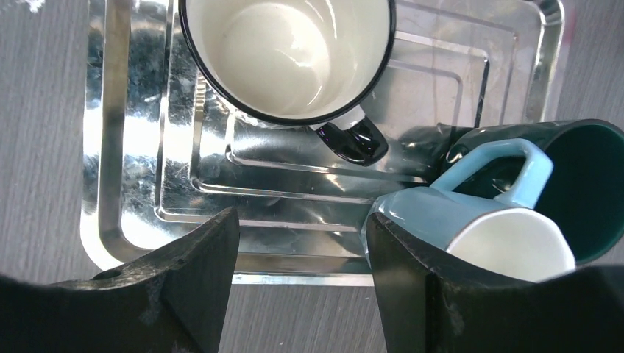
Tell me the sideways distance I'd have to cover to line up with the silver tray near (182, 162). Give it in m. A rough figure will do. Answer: Left by 0.08 m
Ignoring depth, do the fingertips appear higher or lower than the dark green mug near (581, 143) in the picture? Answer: Lower
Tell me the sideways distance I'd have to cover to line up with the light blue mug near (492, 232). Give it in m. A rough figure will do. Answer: Right by 0.09 m
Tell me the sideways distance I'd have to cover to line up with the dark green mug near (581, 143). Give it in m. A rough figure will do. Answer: Right by 0.18 m
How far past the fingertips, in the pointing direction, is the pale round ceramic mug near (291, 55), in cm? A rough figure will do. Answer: 13 cm
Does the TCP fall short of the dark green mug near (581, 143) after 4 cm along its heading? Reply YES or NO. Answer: YES
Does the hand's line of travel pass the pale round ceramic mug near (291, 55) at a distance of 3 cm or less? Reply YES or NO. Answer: YES
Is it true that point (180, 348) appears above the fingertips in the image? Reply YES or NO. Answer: NO
